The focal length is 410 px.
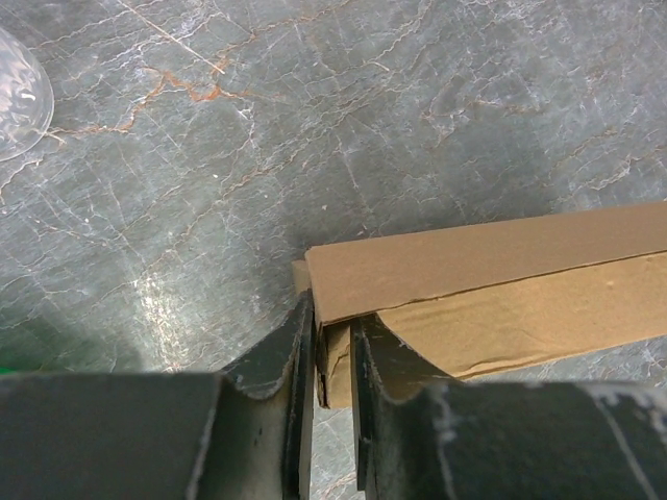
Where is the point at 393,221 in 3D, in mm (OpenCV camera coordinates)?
(32, -18, 248)

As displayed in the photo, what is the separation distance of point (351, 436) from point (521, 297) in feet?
0.456

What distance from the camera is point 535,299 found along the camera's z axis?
0.164 m

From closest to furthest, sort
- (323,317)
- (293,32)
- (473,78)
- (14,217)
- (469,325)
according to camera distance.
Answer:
1. (323,317)
2. (469,325)
3. (14,217)
4. (293,32)
5. (473,78)

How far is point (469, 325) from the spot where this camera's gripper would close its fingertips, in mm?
57

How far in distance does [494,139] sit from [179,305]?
0.712ft

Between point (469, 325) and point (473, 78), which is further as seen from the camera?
point (473, 78)

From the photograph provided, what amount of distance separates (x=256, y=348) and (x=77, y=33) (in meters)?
0.209

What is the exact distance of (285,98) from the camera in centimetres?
23.2

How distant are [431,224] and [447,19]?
130 mm

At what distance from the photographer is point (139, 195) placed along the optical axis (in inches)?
8.45

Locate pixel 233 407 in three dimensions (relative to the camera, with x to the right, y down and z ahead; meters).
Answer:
(-0.011, 0.016, 0.042)

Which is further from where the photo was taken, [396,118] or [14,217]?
[396,118]

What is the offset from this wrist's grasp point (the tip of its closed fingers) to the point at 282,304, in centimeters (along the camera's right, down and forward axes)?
(-3.0, 1.1, 8.4)

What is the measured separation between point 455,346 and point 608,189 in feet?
0.668

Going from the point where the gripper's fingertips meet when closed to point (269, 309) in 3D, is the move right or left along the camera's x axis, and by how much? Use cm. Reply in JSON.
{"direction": "left", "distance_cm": 3.8}

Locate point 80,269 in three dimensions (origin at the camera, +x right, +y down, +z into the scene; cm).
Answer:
(-13.3, 0.9, 20.8)

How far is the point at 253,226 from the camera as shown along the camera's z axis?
22.9 cm

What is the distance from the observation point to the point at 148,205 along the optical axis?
21.6 cm

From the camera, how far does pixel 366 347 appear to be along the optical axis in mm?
95

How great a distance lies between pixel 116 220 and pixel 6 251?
5.2 cm

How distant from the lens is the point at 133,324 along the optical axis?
0.704 feet

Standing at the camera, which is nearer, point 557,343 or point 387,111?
point 557,343

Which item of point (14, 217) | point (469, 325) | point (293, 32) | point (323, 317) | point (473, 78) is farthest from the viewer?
point (473, 78)

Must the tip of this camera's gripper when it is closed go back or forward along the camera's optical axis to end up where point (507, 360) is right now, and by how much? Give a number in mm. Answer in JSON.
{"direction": "forward", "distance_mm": 19}

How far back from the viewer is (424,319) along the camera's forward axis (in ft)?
0.524

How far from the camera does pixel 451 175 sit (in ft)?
0.842
